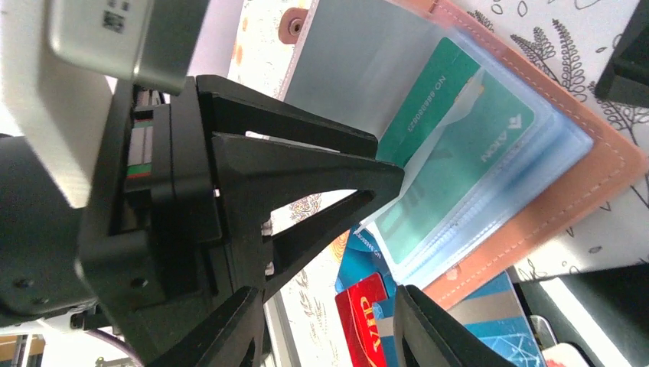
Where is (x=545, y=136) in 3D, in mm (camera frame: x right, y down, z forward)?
(65, -15, 96)

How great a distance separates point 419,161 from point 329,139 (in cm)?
4.0

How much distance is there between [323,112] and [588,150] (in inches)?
3.87

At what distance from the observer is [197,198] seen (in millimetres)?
79

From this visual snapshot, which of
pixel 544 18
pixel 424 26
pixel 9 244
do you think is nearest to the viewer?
pixel 9 244

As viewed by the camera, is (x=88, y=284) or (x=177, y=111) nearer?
(x=88, y=284)

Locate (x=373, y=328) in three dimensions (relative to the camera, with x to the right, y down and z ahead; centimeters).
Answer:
(2.6, 7.9, 18.2)

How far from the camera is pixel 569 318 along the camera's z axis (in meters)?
0.10

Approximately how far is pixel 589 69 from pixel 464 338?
90mm

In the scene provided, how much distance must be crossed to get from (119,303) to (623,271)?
0.419ft

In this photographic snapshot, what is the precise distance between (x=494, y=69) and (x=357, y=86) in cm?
5.5

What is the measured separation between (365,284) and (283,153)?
0.12 metres

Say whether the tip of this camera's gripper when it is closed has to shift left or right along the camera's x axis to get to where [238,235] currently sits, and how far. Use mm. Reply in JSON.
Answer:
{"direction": "left", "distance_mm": 26}

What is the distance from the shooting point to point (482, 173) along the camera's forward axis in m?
0.11

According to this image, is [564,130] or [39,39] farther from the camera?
[564,130]

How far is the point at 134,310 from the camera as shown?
2.96 inches

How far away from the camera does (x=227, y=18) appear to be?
0.44 meters

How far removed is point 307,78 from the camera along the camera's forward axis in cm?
13.6

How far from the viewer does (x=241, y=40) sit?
1.372 ft

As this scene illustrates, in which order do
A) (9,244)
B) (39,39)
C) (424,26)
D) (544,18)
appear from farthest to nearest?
(424,26) → (544,18) → (9,244) → (39,39)

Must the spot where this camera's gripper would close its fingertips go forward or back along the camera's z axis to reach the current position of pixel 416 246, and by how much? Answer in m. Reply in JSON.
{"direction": "forward", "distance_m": 0.045}

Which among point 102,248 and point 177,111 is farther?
point 177,111

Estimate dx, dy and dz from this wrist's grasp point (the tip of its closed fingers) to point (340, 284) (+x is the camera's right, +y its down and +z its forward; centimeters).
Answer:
(0.8, 2.9, 11.7)

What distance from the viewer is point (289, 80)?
13.6 centimetres

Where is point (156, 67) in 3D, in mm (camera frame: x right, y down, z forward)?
(-37, -26, 71)

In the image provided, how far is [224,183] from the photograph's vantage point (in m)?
0.08

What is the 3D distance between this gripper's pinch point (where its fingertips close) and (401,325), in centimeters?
2.0
